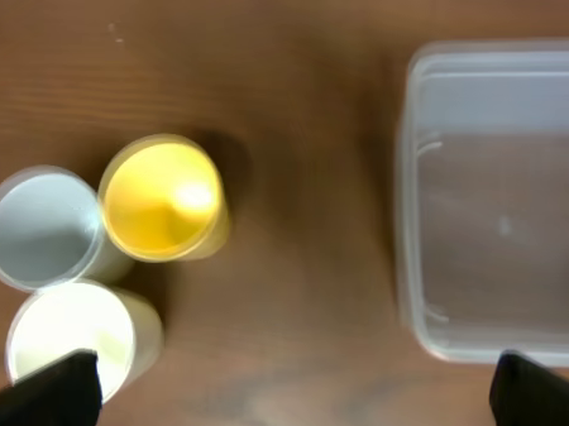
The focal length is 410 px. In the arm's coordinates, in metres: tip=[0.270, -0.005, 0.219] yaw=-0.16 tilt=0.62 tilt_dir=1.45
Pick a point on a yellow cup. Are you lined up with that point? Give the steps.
Yellow cup: pixel (163, 200)
Spot straight below the gripper: (296, 318)
Error right in the picture ≈ -0.105 m
Error up in the picture ≈ 0.091 m
Picture right, in the arm's axes = (cos(yaw), sin(yaw)) = (cos(-0.16), sin(-0.16)) = (0.987, -0.159)
Picture up, in the arm's axes = (-sin(yaw), cos(yaw)) = (0.159, 0.987)
Move = error right × picture right + error up × picture up = -0.105 × (0.987, -0.159) + 0.091 × (0.159, 0.987) = (-0.089, 0.107) m
Target = tip + move = (0.270, -0.005) + (-0.089, 0.107) = (0.181, 0.102) m
Distance to move = √((-0.089)² + 0.107²) = 0.139 m
Lined up (within 0.02 m)? 0.139 ≥ 0.02, so no
